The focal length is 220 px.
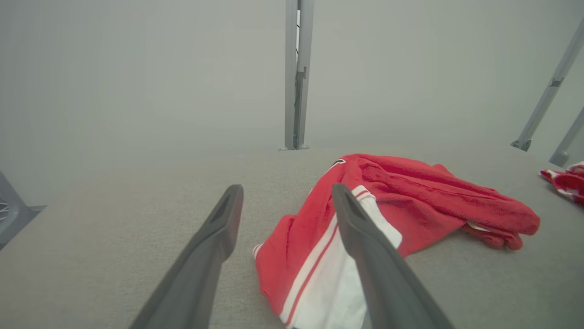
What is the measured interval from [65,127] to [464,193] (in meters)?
0.984

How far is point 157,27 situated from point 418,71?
0.788 meters

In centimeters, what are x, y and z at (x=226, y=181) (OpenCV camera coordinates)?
(-11.2, 1.1, 38.6)

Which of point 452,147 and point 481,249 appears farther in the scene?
point 452,147

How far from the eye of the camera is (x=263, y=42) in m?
0.614

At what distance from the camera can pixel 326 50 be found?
0.660 m

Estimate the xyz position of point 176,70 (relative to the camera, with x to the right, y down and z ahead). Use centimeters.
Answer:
(-32.4, -29.2, 61.5)

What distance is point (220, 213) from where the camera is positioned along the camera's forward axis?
8.8 cm

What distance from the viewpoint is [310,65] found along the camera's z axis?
2.217 ft

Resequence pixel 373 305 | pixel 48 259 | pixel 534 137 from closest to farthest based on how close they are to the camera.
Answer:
1. pixel 373 305
2. pixel 48 259
3. pixel 534 137

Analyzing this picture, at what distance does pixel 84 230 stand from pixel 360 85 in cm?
76.6

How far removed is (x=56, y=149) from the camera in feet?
2.202

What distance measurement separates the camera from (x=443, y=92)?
0.785 metres

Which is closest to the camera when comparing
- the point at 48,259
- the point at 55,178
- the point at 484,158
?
the point at 48,259

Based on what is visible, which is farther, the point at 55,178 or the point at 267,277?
the point at 55,178

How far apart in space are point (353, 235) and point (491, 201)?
0.277 m

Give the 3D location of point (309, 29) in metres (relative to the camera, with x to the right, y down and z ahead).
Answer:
(0.048, -0.412, 0.625)

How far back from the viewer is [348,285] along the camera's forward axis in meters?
0.193

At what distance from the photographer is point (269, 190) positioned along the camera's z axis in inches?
14.13

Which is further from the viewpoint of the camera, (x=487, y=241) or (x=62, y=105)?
(x=62, y=105)

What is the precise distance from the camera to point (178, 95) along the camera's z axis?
651mm

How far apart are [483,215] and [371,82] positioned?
0.593 meters

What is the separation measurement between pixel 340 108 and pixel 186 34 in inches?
19.84
